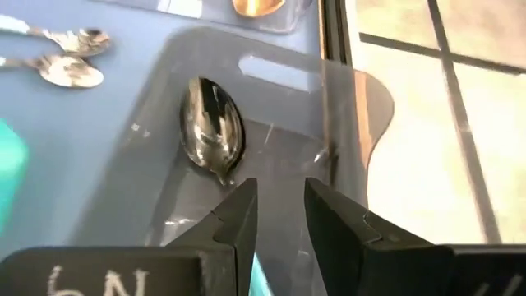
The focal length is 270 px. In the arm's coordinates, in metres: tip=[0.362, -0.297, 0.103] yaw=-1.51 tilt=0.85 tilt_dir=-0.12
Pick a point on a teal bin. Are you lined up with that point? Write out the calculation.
Teal bin: pixel (13, 148)
Spot straight below the gripper: (246, 231)
Error right in the picture ≈ -0.159 m
Error up in the picture ≈ 0.044 m
Picture right, in the arm's axes = (cos(yaw), sin(yaw)) = (cos(-1.51), sin(-1.51)) = (0.061, -0.998)
Picture up, in the arm's axes = (-sin(yaw), cos(yaw)) = (0.998, 0.061)
Move = error right × picture right + error up × picture up = -0.159 × (0.061, -0.998) + 0.044 × (0.998, 0.061) = (0.034, 0.161) m
New position = tip + move = (0.362, -0.297) + (0.034, 0.161) = (0.396, -0.136) m
Distance to move = √(0.034² + 0.161²) = 0.165 m
Lined up (within 0.02 m)? 0.165 ≥ 0.02, so no
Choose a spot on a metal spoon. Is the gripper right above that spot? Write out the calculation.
Metal spoon: pixel (64, 70)
Spot straight below the gripper: (246, 231)
Error right in the picture ≈ -0.156 m
Error up in the picture ≈ 0.120 m
Picture right, in the arm's axes = (cos(yaw), sin(yaw)) = (cos(-1.51), sin(-1.51)) = (0.061, -0.998)
Picture up, in the arm's axes = (-sin(yaw), cos(yaw)) = (0.998, 0.061)
Move = error right × picture right + error up × picture up = -0.156 × (0.061, -0.998) + 0.120 × (0.998, 0.061) = (0.110, 0.163) m
New position = tip + move = (0.362, -0.297) + (0.110, 0.163) = (0.472, -0.134) m
Distance to move = √(0.110² + 0.163²) = 0.197 m
Lined up (within 0.02 m)? 0.197 ≥ 0.02, so no
